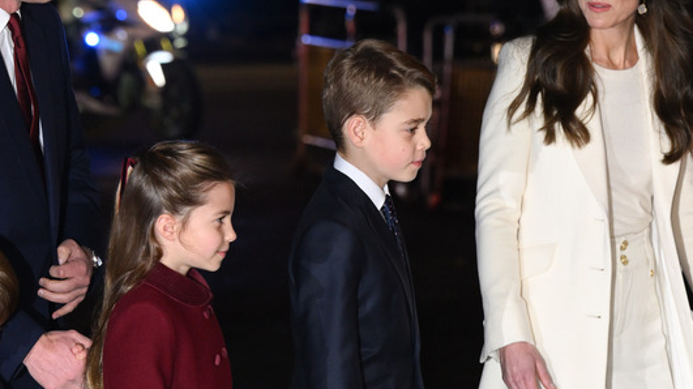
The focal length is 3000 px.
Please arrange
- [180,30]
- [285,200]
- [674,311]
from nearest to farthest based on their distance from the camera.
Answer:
[674,311]
[285,200]
[180,30]

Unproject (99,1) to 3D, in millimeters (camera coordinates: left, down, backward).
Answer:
(2070, -1616, -25161)

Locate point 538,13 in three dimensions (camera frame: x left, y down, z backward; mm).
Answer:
(-1380, -1300, -21605)

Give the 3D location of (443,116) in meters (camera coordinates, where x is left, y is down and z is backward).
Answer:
(-0.68, -0.55, -21.26)

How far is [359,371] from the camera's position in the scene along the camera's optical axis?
6.84 meters

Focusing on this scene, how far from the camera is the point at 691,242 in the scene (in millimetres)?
8596

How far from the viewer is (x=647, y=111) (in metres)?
8.43

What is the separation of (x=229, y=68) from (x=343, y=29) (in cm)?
161

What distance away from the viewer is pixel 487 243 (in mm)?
7891

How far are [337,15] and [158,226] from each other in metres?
32.2

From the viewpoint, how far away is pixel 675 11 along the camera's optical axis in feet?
27.9

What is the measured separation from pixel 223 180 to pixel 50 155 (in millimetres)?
787

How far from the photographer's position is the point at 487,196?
8.01 meters

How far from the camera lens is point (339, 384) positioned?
6.76 metres

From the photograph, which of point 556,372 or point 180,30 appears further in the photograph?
point 180,30

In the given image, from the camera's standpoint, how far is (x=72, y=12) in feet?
81.2

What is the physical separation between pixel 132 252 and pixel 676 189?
6.95 ft

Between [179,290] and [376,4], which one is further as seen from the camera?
[376,4]

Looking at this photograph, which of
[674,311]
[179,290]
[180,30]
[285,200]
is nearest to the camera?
[179,290]

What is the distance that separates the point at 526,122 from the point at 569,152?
150 mm

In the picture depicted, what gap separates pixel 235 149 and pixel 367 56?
17.6 metres

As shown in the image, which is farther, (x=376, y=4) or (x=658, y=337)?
(x=376, y=4)

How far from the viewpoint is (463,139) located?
835 inches
